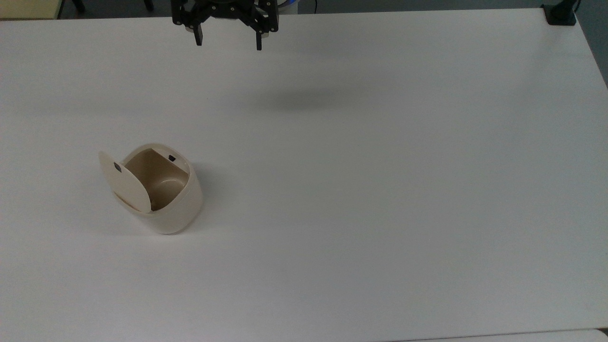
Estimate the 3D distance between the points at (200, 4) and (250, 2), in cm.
7.0
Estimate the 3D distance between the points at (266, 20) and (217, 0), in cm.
9.8
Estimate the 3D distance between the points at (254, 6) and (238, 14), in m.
0.040
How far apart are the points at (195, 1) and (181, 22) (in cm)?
4.9
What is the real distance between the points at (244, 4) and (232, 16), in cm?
3.1
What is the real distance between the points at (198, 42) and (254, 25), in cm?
9.9
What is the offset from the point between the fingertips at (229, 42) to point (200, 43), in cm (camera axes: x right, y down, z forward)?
-4.3, 0.6, -1.1
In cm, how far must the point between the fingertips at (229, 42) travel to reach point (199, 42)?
4.5
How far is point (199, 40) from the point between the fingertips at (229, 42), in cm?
4.6
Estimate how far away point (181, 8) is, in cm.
59.4
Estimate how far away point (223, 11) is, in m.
0.595
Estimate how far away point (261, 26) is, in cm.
62.3
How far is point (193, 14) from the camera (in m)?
0.624
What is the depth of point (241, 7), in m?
0.587
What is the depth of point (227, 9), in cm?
58.0
